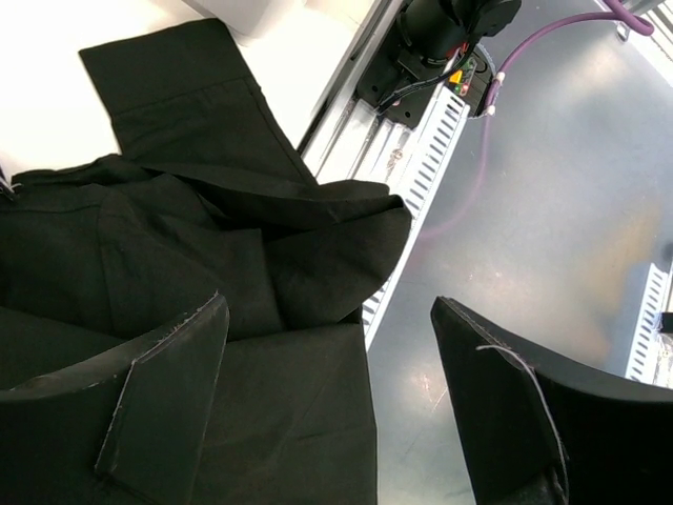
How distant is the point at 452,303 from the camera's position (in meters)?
0.136

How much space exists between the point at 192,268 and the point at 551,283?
39.3 cm

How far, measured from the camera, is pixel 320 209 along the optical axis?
231 millimetres

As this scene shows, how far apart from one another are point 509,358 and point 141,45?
0.337m

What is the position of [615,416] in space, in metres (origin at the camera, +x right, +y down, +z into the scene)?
(0.038, 0.022, 0.055)

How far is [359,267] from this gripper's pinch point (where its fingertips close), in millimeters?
106

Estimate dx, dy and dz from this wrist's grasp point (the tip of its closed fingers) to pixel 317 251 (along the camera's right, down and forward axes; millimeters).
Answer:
(-11, -22, 106)

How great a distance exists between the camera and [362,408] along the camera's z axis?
0.998 ft

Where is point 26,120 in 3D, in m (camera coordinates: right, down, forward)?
(-0.210, -0.092, 0.274)

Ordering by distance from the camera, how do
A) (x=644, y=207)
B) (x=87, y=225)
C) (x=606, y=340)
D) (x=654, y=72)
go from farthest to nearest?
1. (x=654, y=72)
2. (x=644, y=207)
3. (x=606, y=340)
4. (x=87, y=225)

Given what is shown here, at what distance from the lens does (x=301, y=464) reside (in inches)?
11.09

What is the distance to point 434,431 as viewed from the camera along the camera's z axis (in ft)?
1.223

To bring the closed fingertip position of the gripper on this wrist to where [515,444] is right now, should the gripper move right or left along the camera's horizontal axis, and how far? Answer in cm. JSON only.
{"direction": "right", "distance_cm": 3.9}

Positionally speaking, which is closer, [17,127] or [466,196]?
[17,127]

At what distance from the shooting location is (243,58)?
1.090ft

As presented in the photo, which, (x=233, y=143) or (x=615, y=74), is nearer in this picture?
(x=233, y=143)

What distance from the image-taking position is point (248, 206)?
0.826 feet

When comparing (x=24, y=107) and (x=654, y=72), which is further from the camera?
(x=654, y=72)

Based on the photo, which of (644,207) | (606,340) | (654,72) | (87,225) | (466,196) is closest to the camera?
(87,225)

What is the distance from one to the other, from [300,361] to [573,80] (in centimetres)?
50.6

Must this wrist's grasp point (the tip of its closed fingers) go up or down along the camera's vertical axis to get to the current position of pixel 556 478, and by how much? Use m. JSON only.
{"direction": "down", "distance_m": 0.020}

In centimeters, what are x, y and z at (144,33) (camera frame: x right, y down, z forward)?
(-14.8, -17.1, 31.1)

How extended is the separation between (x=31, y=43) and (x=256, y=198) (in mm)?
201

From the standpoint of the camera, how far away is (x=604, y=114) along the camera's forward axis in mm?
530

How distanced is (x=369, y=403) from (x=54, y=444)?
0.899 feet

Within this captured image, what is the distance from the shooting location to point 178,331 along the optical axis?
0.106 meters

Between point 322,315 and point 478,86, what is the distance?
33.1cm
